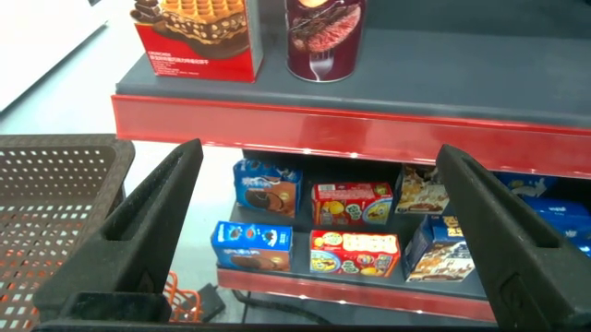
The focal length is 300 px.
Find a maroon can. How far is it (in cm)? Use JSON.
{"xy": [325, 21], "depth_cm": 23.3}
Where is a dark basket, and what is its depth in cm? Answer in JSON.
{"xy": [62, 170], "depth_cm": 32.2}
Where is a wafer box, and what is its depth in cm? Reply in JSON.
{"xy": [199, 33], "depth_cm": 24.3}
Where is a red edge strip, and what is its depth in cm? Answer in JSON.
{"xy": [417, 302], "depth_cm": 55.2}
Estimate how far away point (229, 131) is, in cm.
26.8
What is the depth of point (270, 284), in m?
0.573
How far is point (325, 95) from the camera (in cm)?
25.8
